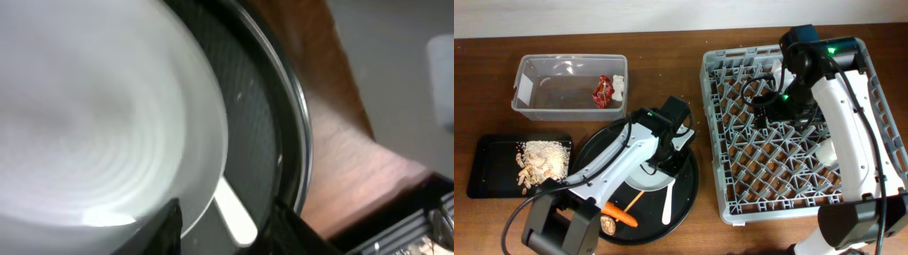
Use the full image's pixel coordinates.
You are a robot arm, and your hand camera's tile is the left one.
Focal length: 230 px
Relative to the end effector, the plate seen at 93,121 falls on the left.
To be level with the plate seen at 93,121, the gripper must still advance 5.5 centimeters.
